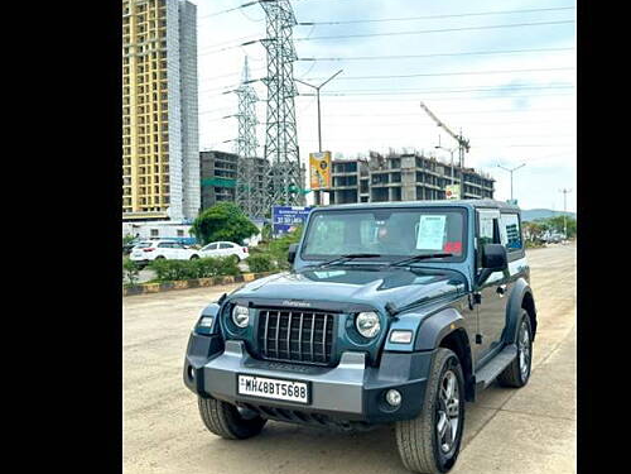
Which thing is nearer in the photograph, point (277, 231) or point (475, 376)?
point (475, 376)

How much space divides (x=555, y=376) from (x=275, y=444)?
3.36 m

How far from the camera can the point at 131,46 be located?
115 feet

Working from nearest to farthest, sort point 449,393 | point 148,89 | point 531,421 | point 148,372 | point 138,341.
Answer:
point 449,393 < point 531,421 < point 148,372 < point 138,341 < point 148,89

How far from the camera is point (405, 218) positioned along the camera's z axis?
487 centimetres

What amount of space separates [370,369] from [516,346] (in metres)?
2.48

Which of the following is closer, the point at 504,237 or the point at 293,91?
the point at 504,237

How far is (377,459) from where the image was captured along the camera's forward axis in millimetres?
4050

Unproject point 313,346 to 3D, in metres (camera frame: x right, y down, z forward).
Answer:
(-0.01, 0.68, 3.68)

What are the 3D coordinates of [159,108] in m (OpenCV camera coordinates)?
(-10.33, -8.55, 39.72)

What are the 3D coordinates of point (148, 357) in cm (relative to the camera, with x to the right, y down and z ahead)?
(-215, 155, 778)

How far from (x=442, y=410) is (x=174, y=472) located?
5.86ft

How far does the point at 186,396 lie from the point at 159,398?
0.24m

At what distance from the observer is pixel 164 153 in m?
47.7

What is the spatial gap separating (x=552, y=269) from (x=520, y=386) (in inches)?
760

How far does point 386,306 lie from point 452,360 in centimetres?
65

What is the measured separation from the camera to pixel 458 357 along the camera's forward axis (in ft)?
13.5

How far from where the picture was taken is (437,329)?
3609mm

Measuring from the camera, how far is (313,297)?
376cm

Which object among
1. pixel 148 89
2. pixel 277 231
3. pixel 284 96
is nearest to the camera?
pixel 277 231

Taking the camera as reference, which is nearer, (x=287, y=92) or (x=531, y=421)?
(x=531, y=421)

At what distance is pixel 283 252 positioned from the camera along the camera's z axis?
21882 millimetres

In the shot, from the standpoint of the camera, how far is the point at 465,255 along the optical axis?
458 cm
